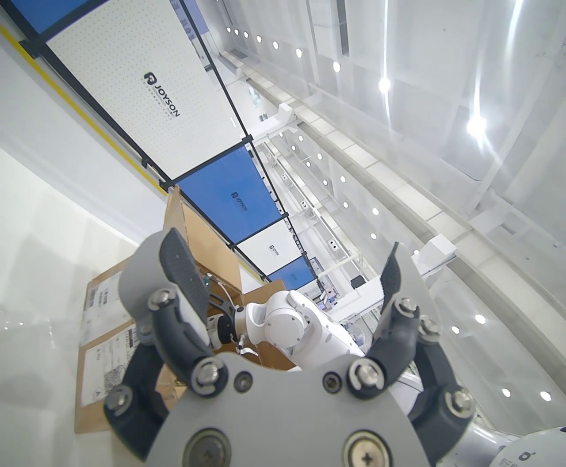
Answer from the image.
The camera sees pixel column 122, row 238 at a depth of 50.3 cm.
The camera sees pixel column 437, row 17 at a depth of 318.4 cm.
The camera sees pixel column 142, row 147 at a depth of 205.4 cm.
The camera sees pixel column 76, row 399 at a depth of 24.3 cm.
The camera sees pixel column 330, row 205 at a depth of 805.4 cm.
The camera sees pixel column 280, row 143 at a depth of 835.7 cm.
